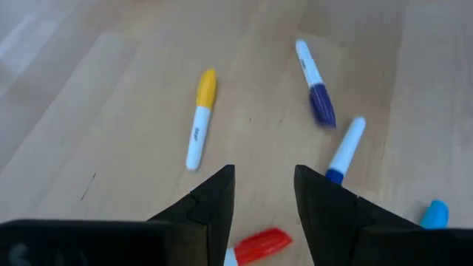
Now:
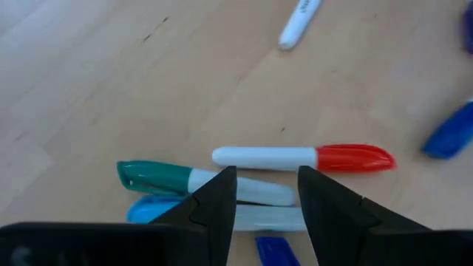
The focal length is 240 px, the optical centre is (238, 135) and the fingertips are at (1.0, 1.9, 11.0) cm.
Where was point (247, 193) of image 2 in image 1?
out of view
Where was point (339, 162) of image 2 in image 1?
[252, 253]
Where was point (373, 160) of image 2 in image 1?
[275, 243]
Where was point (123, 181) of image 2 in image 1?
out of view
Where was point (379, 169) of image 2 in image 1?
[282, 247]
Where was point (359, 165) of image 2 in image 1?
[266, 250]
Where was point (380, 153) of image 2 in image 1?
[279, 235]
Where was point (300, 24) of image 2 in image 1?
[197, 150]
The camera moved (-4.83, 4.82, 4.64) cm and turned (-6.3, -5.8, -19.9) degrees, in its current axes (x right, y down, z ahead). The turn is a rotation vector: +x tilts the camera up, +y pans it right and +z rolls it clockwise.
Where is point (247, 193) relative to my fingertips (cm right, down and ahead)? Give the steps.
Match in image 1: out of view, so can't triangulate
Depth by eye: about 11.3 cm
Right of the camera = (x - centre x) * depth / focal length = (247 - 238) * 11.3 / 240 = 0.4 cm
Down from the camera = (y - centre y) * depth / focal length = (193 - 135) * 11.3 / 240 = 2.7 cm
Offset = (right, down, depth) - fingertips = (0.4, 2.7, 11.3) - (1.0, 1.9, 11.0) = (-0.6, 0.8, 0.3) cm
Between the fingers? yes
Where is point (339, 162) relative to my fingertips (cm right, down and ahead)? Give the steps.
Match in image 1: (252, 253)
Lens distortion: small
Corrected for the turn = (252, 253) rotated by (6.3, 5.8, 19.9) degrees = (240, 224)
Parallax in x = 240 - 339 = -99 px
Pixels from centre = 240 - 238 = 2 px
Depth = (focal length * move right - pixels from centre * move ahead) / parallax = (240 * (-4.83) - 2 * 4.64) / (-99) = (-1159.2 - 9.28) / (-99) = -1168.48 / (-99) = 11.8 cm
Right of the camera = (x - centre x) * depth / focal length = (339 - 238) * 11.8 / 240 = 5.0 cm
Down from the camera = (y - centre y) * depth / focal length = (162 - 135) * 11.8 / 240 = 1.3 cm
Offset = (right, down, depth) - fingertips = (5.0, 1.3, 11.8) - (1.0, 1.9, 11.0) = (4.0, -0.6, 0.8) cm
Between the fingers? maybe
